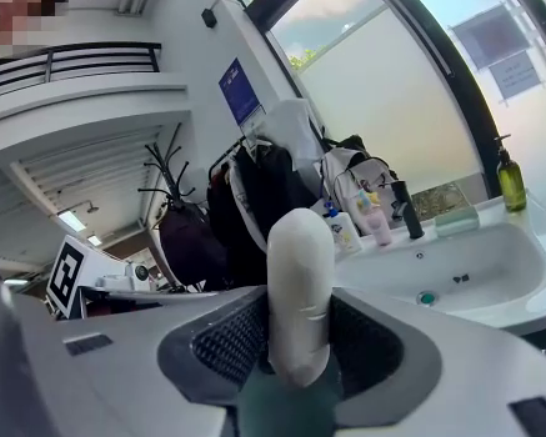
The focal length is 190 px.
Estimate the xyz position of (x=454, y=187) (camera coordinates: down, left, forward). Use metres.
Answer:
(-0.173, -1.146, 0.866)

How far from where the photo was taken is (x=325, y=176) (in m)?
0.834

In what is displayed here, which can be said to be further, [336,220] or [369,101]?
[369,101]

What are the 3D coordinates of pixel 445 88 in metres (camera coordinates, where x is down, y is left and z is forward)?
(-0.751, -0.979, 0.662)

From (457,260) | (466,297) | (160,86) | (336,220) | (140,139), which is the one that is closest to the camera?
(466,297)

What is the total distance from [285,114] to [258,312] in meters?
1.044

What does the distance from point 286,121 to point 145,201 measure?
13.558ft

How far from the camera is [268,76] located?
108.8cm

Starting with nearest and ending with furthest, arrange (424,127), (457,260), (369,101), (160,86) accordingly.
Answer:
(457,260)
(424,127)
(369,101)
(160,86)

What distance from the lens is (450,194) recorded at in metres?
0.893

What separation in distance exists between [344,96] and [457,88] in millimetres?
736

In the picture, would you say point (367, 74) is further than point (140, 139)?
No

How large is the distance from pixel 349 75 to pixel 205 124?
4.510ft

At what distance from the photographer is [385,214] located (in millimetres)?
691

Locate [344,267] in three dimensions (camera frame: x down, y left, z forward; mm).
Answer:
(169, -232, 593)

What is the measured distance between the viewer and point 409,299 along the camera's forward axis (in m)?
0.423

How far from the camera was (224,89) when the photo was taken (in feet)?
4.500

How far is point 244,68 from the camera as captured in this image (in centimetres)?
116.5

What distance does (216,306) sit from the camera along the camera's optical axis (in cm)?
8.0

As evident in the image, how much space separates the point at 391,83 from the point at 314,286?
53.63 inches

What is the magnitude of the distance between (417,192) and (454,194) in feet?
0.805

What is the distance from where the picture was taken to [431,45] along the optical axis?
55.5 centimetres

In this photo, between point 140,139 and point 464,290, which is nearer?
point 464,290
